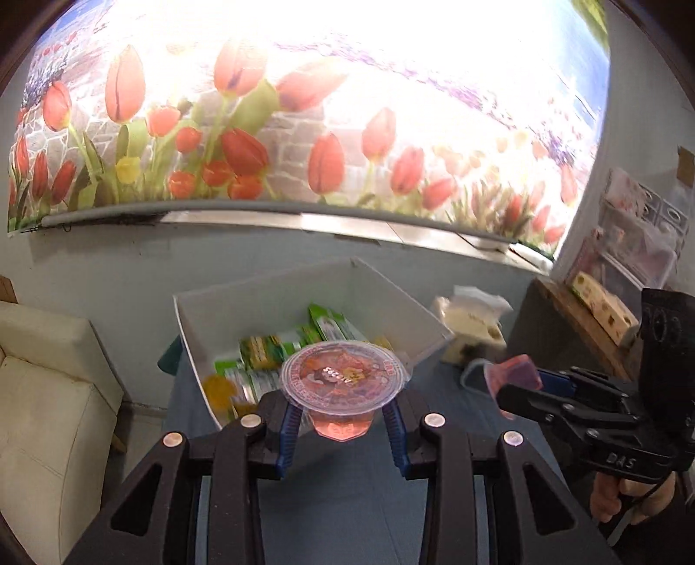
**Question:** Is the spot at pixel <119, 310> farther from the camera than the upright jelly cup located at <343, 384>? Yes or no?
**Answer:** Yes

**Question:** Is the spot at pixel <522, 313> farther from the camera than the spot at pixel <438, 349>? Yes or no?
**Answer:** Yes

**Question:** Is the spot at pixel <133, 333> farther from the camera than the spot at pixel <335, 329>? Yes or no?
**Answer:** Yes

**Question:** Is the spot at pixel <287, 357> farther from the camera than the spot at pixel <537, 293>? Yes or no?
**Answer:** No

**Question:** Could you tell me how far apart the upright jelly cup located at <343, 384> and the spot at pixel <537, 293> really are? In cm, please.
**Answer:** Approximately 86.8cm

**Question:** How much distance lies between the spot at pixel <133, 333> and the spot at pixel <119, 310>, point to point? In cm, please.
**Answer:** Approximately 7.6cm

